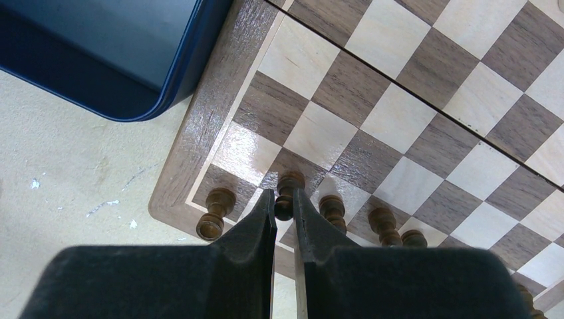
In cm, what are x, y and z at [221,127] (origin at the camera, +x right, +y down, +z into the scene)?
(-3.6, -2.0, 15.7)

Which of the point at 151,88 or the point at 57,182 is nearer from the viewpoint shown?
the point at 151,88

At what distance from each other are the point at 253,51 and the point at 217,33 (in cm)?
1.8

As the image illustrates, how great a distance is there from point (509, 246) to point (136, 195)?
0.256 m

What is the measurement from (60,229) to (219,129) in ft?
0.544

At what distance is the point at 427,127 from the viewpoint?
6.06 inches

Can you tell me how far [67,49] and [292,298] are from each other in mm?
235

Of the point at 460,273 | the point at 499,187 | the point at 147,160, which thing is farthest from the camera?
the point at 147,160

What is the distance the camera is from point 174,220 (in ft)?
0.604

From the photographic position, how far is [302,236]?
0.085 m

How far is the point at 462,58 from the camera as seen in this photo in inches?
5.47

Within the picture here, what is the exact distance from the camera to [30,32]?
0.486ft

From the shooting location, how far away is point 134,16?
155 mm

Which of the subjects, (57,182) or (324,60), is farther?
(57,182)

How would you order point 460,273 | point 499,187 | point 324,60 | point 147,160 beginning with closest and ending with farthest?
point 460,273, point 324,60, point 499,187, point 147,160

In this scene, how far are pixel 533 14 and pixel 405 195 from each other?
0.105 metres

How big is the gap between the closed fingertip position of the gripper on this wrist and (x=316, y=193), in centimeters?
3.0

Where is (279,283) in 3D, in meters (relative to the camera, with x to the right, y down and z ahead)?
(-0.007, 0.099, 0.238)

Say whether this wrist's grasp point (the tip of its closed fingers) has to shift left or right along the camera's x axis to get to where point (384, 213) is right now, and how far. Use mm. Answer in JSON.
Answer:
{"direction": "right", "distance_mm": 59}

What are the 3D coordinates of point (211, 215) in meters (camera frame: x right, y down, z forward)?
(-0.040, 0.027, 0.150)

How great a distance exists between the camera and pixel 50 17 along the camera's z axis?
15.5cm

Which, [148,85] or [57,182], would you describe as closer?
[148,85]

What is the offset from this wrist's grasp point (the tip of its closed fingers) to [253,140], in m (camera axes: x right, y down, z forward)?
(-0.017, -0.028, 0.009)

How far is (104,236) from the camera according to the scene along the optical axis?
221 millimetres

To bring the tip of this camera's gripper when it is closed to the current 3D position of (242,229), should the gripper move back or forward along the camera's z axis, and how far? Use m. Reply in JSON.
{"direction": "back", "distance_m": 0.060}

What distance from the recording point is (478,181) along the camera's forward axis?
16.7 centimetres

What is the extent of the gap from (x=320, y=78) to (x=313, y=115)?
0.020m
